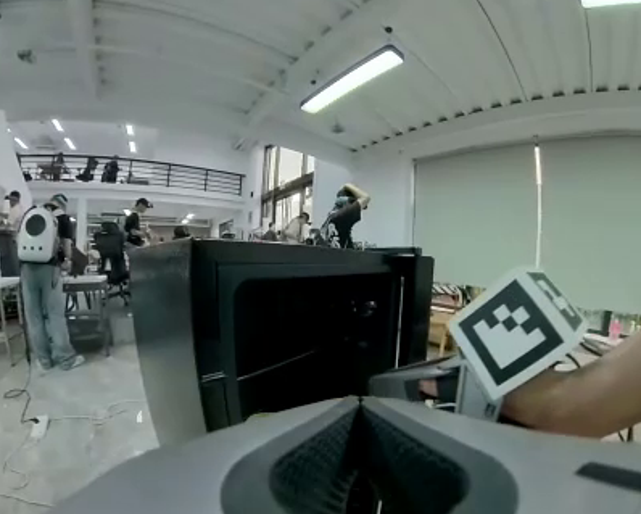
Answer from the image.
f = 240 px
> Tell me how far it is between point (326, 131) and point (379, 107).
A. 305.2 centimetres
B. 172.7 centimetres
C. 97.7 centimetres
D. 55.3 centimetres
C.
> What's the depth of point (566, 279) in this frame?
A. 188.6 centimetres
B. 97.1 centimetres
A.
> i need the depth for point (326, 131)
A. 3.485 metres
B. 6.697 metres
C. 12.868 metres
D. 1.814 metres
A.
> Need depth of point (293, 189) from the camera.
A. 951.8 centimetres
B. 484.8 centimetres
B.
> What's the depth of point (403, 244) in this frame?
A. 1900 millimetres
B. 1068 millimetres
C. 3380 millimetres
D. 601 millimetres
C.
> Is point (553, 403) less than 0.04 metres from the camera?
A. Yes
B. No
B.
